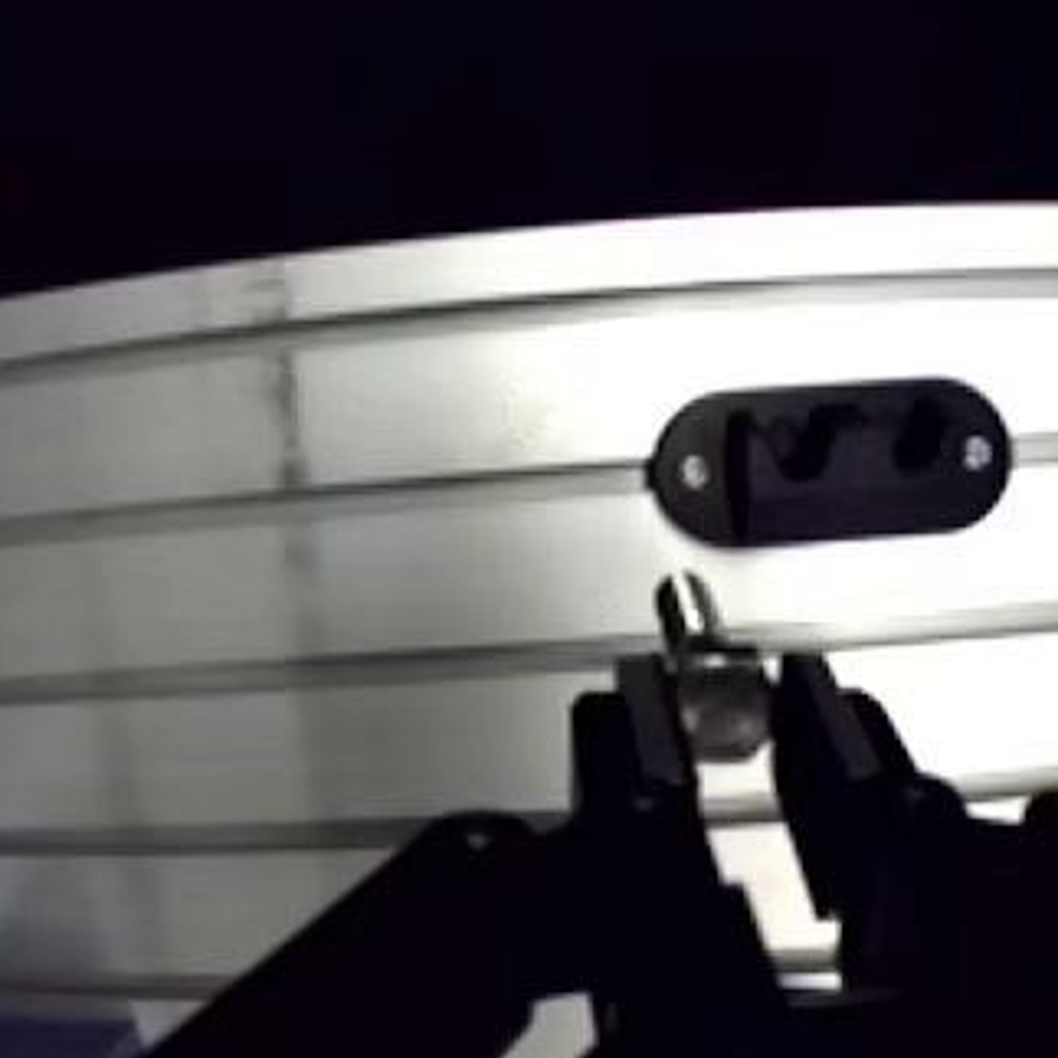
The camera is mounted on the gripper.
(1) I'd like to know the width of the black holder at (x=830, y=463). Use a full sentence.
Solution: A gripper closing on the black holder at (x=830, y=463) needs an opening of about 4.4cm.
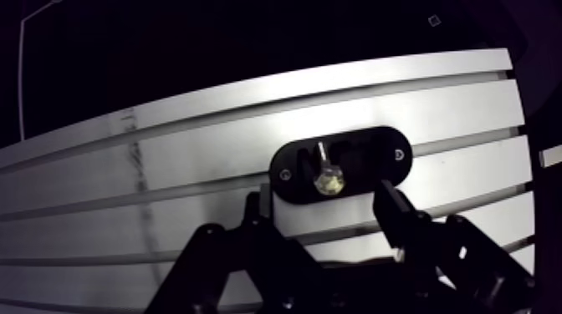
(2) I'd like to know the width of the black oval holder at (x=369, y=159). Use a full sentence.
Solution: A gripper closing on the black oval holder at (x=369, y=159) needs an opening of about 4.5cm.
